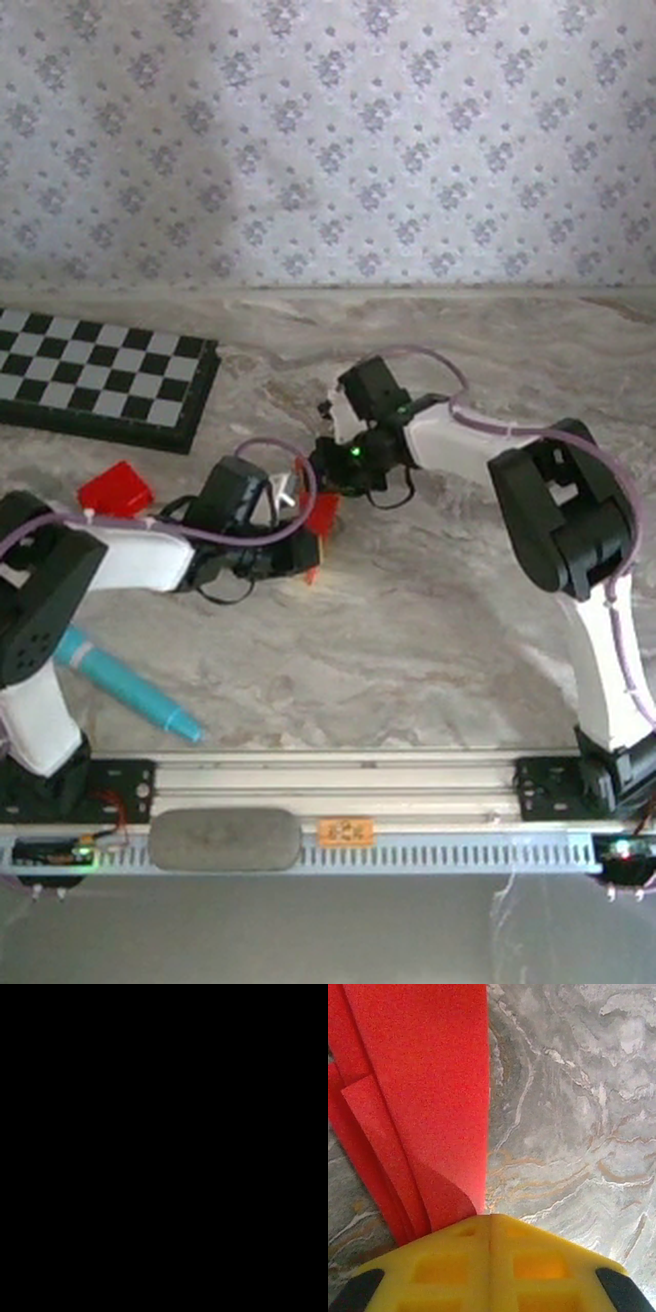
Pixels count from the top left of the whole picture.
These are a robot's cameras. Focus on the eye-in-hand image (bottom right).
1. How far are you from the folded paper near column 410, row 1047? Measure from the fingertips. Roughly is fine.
5 centimetres
